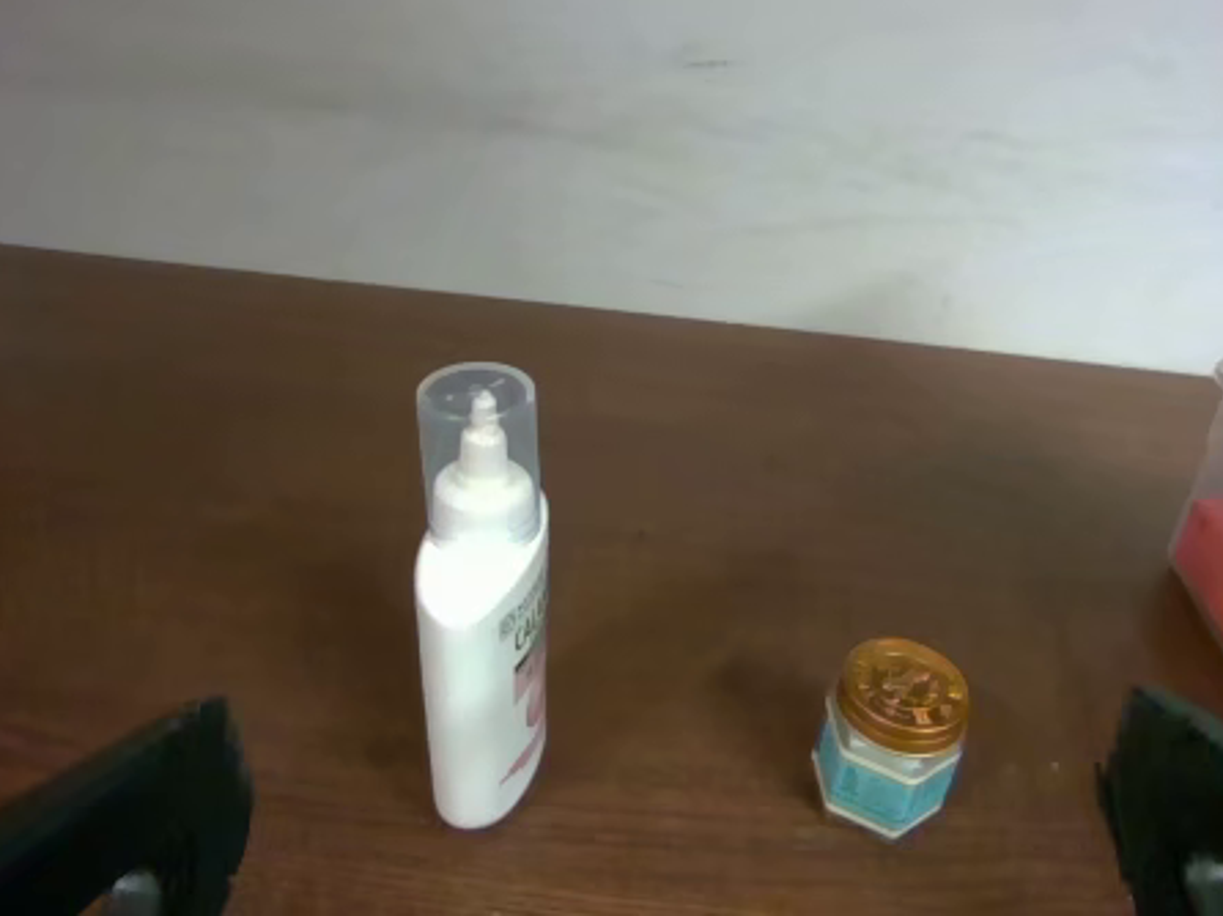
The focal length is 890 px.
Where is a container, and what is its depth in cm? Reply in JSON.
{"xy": [887, 755], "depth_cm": 26.4}
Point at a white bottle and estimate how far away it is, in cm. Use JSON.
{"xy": [483, 547], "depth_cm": 22.6}
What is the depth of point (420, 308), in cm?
60.6
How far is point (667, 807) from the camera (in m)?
0.284
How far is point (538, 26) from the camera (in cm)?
55.2
